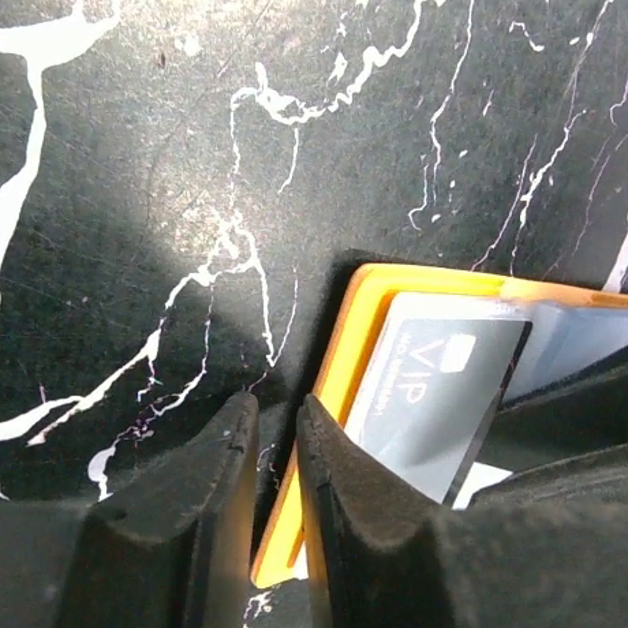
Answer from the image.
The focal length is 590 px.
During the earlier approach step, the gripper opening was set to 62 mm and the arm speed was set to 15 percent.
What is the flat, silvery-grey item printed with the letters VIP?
Card
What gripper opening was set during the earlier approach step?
The gripper opening was set to 62 mm.
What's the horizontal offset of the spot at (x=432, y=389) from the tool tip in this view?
Right by 4.4 centimetres
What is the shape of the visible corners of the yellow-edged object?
Rounded corners
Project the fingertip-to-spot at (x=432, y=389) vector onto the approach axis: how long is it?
1.1 centimetres
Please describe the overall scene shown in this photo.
A yellow-edged holder containing a silvery-grey card marked VIP lies on a black surface with white, marble-like veins. Black material is also visible within the holder on the right. Two dark gripper fingers extend into view from the bottom, with one overlapping the edge of the holder.
